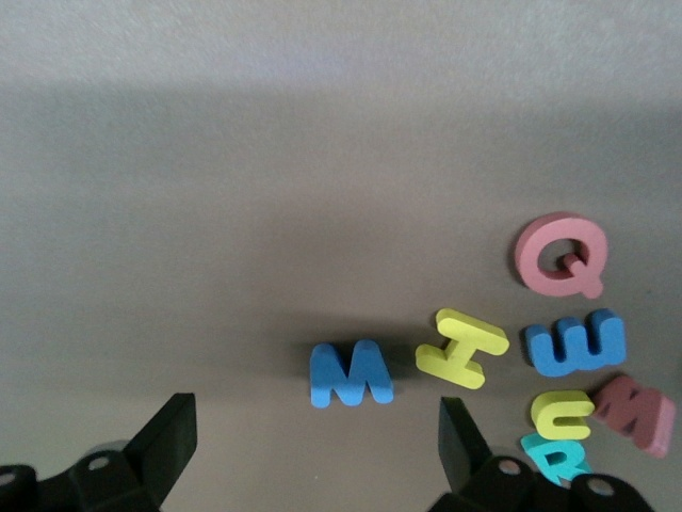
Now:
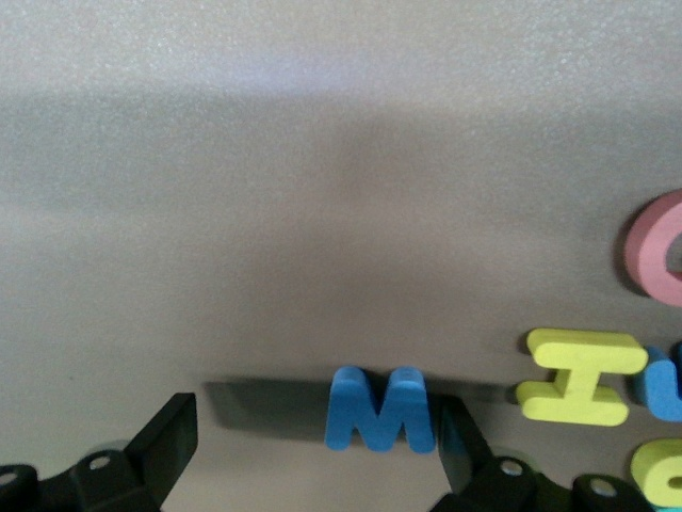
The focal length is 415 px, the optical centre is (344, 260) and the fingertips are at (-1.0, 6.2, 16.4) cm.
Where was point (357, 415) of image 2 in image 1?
[332, 378]
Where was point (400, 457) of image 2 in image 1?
[366, 407]
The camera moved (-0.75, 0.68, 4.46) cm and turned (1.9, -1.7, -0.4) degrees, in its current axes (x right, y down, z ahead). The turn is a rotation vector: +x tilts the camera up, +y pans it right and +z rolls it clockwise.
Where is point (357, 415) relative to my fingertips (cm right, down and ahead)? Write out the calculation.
In image 1: (332, 378)
Lens distortion: small
Without the rotation = (332, 378) rotated by (-1.9, 1.7, 0.4) degrees = (343, 393)
Parallax in y = 393 - 415 = -22 px
Pixels from centre = 393 - 260 = 133 px
Depth = (focal length * move down - pixels from centre * move ahead) / parallax = (415 * 0.68 - 133 * 4.46) / (-22) = (282.2 - 593.18) / (-22) = -310.98 / (-22) = 14.1 cm
Right of the camera = (x - centre x) * depth / focal length = (357 - 344) * 14.1 / 415 = 0.4 cm
Down from the camera = (y - centre y) * depth / focal length = (415 - 260) * 14.1 / 415 = 5.3 cm
Offset = (right, down, depth) - fingertips = (0.4, 5.3, 14.1) - (-1.0, 6.2, 16.4) = (1.4, -0.9, -2.3) cm
Between the fingers? maybe
